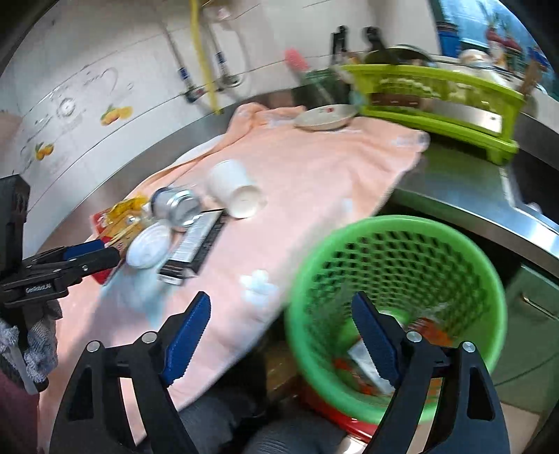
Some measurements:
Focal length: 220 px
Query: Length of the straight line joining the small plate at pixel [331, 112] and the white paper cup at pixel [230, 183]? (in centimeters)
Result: 47.4
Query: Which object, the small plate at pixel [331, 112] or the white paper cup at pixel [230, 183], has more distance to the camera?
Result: small plate
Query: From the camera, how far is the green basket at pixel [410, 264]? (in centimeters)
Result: 30.5
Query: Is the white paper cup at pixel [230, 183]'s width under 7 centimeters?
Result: yes
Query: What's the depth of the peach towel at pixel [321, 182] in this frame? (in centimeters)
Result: 32.0
